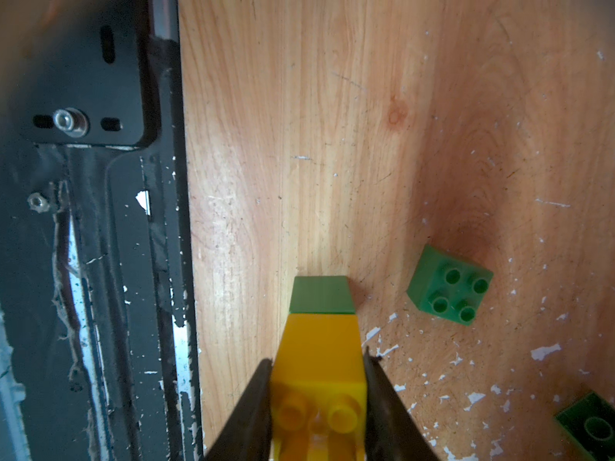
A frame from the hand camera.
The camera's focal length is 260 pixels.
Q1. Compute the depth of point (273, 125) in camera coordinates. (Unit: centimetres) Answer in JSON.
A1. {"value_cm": 13.9}

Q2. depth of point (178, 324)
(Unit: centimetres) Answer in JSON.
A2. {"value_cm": 16.8}

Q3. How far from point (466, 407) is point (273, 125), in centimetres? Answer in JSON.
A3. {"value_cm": 21.0}

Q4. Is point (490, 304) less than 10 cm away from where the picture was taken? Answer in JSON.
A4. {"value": false}

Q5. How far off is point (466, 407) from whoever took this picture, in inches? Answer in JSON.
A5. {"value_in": 6.8}

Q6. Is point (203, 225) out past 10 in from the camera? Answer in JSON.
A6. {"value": false}

